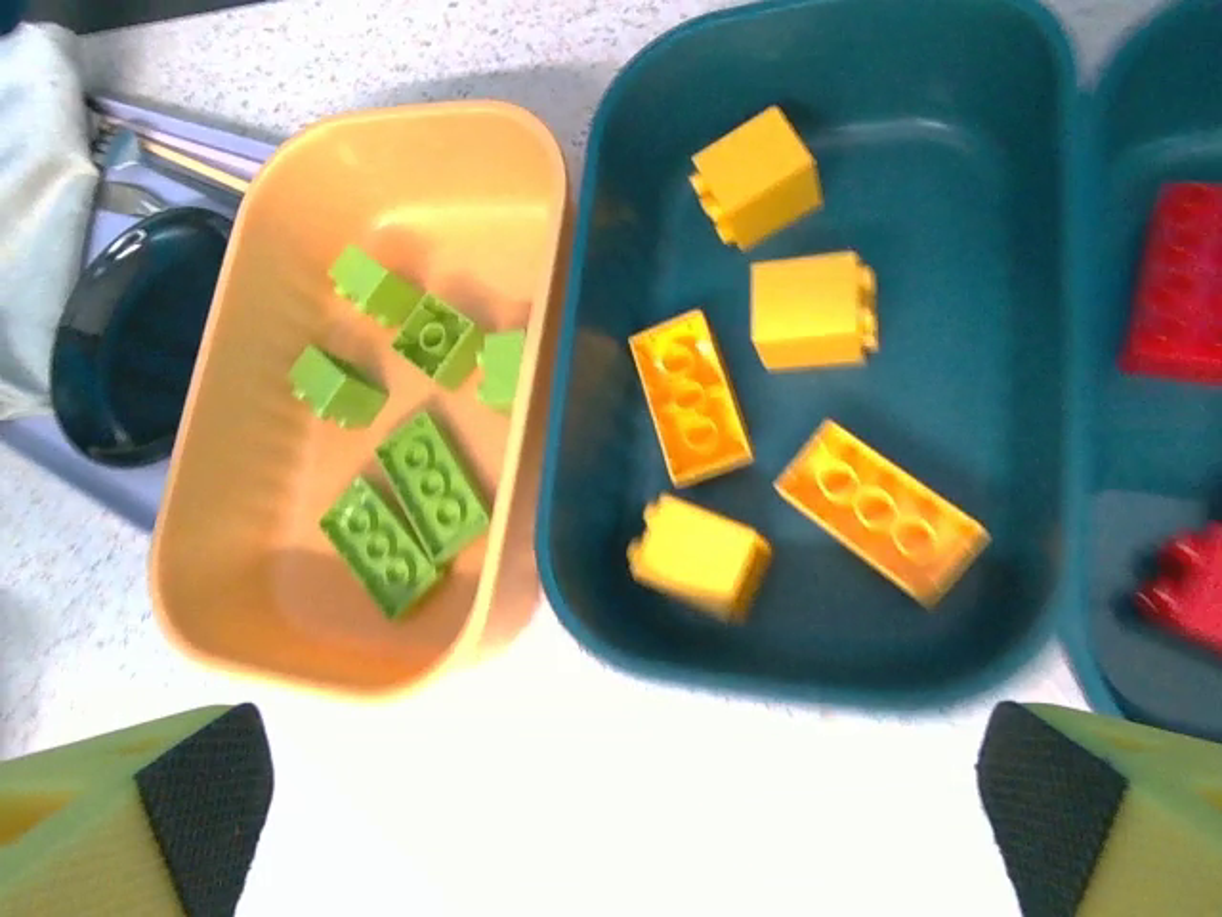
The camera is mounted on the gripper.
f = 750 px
<question>How wide should I open the fingers to get around the yellow lego at (692,400)? In centimetres, please. Digits only.</question>
<answer>3.3</answer>
<question>closer one? the yellow lego at (692,400) / the orange tub</question>
<answer>yellow lego</answer>
<question>At what distance from the camera does the red legos at (1169,277) appear? In centimetres, please. Digits only.</question>
<answer>24.8</answer>
<question>Looking at this photo, what's the depth of the green legos at (411,505)? In centimetres, please. Digits only.</question>
<answer>33.6</answer>
